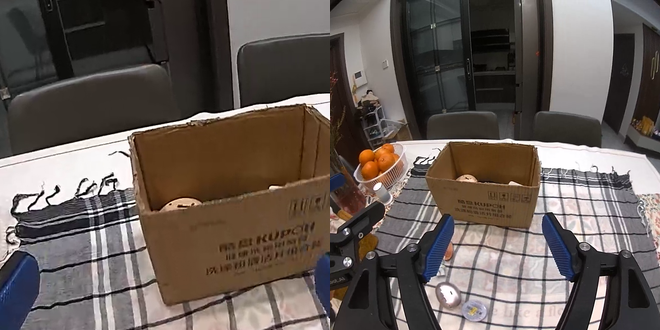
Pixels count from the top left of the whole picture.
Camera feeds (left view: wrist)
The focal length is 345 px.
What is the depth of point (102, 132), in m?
0.72
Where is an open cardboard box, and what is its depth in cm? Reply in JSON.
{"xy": [254, 225], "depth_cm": 30.9}
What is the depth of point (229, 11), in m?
1.39
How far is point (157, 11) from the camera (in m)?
1.59
